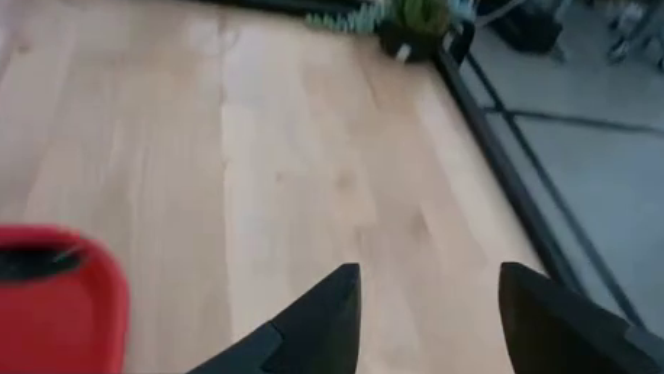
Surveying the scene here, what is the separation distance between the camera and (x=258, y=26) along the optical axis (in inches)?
24.39

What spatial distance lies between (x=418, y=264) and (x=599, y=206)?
1915 mm

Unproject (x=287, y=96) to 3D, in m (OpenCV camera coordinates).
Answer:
(-0.047, -0.100, 0.531)

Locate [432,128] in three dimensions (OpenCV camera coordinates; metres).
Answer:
(0.122, -0.071, 0.556)

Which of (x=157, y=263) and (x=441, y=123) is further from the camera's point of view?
(x=441, y=123)

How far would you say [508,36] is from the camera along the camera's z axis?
2873 mm

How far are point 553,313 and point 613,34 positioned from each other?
4.340 metres

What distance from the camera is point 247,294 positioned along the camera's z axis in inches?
13.76

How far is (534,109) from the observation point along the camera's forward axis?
239.7 cm

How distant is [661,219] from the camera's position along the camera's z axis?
6.560 feet

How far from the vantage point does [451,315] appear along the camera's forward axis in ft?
1.227

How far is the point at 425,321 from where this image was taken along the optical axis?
1.195 ft

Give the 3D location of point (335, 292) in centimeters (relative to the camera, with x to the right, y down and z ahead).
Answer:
(0.1, 2.0, 8.8)

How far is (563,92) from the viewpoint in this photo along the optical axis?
8.632 feet

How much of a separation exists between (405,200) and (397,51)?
0.874 feet

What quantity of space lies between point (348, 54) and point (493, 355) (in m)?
0.425

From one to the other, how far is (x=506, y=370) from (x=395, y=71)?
1.348 ft

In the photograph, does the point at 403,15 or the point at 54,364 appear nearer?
the point at 54,364

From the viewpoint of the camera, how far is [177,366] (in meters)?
0.304

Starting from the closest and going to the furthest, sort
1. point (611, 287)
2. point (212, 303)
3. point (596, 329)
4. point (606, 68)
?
point (596, 329) → point (212, 303) → point (611, 287) → point (606, 68)

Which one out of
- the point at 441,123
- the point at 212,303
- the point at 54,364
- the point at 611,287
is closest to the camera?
the point at 54,364

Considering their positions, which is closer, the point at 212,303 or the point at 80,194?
the point at 212,303

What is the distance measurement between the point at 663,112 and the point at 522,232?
308.6cm
